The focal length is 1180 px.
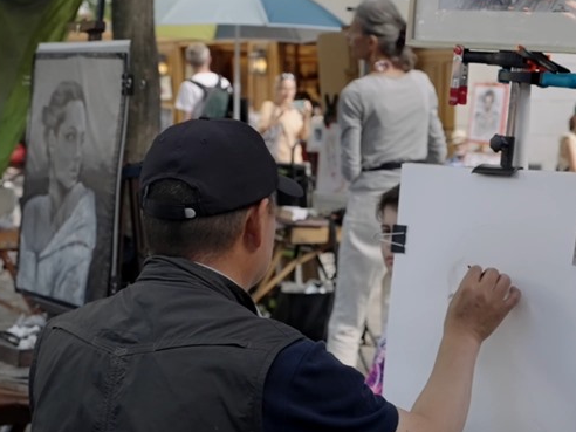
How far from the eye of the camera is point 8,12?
6.43 metres

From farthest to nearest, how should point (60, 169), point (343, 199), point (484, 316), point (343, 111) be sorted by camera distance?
point (343, 199) > point (343, 111) > point (60, 169) > point (484, 316)

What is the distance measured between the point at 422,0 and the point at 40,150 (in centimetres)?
233

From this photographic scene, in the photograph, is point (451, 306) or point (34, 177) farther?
point (34, 177)

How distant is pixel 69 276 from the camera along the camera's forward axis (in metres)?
4.04

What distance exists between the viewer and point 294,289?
617cm

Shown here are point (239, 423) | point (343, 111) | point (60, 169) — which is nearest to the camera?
point (239, 423)

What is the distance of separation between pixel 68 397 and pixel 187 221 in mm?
308

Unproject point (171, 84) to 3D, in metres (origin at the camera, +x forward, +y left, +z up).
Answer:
(19.20, 1.88, 2.12)

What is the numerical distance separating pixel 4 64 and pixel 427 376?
15.4 feet

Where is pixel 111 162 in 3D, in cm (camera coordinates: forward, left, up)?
(384, 57, 17)

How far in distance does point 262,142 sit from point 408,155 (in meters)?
3.33

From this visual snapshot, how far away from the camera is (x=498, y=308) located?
2.02 metres

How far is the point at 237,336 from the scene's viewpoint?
1.63 metres

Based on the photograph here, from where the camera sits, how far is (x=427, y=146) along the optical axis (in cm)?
529

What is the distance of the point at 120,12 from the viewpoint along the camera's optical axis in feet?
20.4

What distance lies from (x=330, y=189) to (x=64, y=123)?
2.92 metres

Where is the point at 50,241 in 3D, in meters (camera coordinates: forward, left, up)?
(4.20, 0.83, -0.09)

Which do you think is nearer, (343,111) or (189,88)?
(343,111)

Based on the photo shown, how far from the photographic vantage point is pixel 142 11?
6204mm

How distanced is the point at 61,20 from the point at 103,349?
15.5ft

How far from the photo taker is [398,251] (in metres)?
2.32

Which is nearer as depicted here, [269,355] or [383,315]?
[269,355]
